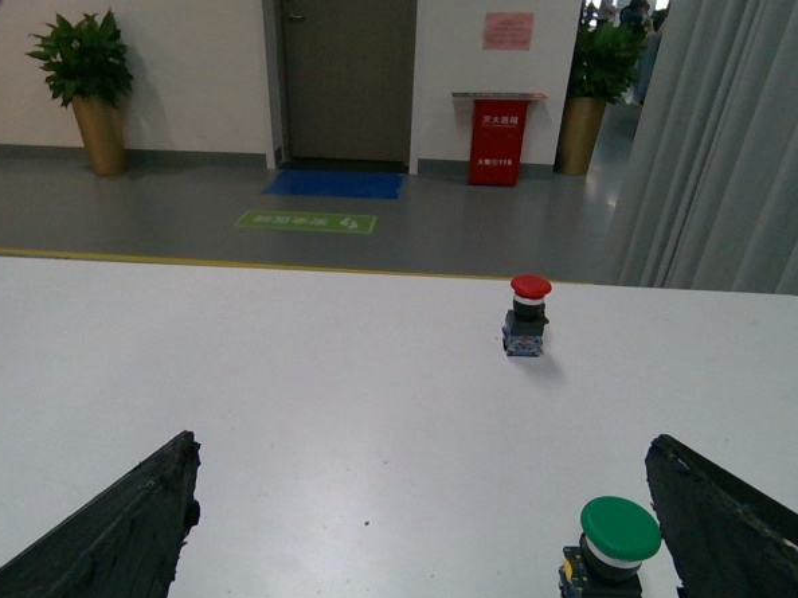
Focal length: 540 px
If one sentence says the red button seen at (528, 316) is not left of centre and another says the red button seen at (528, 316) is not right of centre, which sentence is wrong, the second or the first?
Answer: the second
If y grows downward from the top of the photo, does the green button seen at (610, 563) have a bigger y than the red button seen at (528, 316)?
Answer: yes
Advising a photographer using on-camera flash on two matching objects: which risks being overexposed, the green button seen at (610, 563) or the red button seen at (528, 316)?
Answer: the green button
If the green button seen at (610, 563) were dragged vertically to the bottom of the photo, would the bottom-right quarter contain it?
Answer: yes
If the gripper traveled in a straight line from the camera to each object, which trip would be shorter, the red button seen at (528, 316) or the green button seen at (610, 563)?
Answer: the green button
